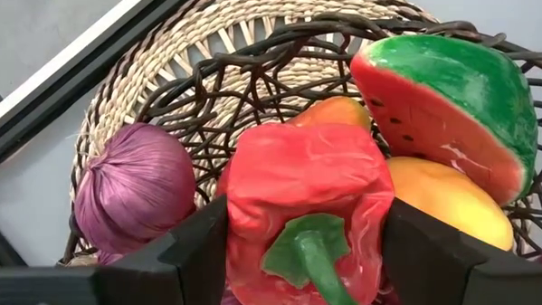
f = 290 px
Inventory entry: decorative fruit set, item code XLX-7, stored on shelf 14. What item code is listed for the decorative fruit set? XLX-7
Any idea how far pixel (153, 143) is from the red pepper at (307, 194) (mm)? 61 millimeters
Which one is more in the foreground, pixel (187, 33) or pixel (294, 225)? Pixel (294, 225)
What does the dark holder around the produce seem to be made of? It seems to be made of woven wicker or twigs.
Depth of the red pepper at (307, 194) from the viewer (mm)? 85 millimeters
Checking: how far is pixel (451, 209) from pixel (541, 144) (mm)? 164 millimeters
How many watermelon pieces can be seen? Just one.
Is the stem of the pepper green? Yes, it's green.
